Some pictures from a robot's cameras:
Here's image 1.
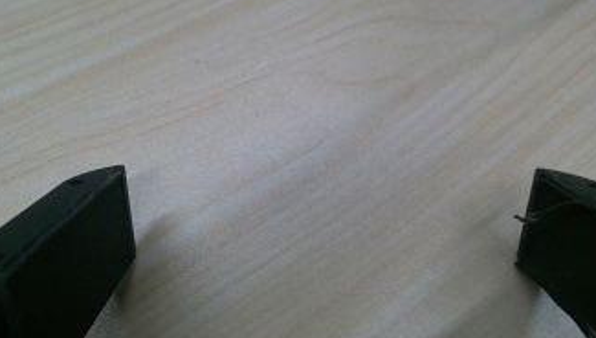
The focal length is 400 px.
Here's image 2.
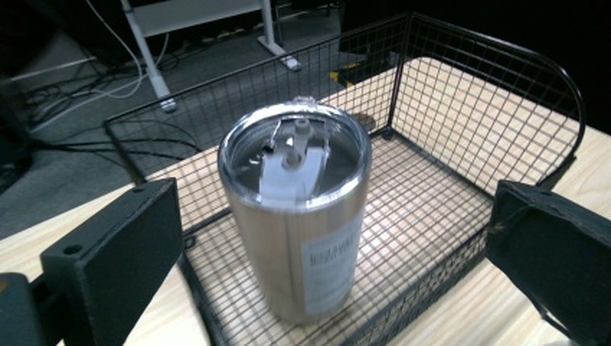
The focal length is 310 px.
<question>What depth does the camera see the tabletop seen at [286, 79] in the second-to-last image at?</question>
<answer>Approximately 0.121 metres</answer>
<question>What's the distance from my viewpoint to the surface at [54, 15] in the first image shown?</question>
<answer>Approximately 0.131 metres</answer>
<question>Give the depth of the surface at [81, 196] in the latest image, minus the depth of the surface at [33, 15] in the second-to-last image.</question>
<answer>1.104 metres</answer>
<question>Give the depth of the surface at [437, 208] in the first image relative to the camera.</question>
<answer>Approximately 0.104 metres</answer>
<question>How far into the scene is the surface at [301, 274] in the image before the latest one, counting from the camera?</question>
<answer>Approximately 0.097 metres</answer>
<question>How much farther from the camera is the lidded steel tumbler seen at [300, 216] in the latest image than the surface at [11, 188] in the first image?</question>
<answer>0.047 metres</answer>
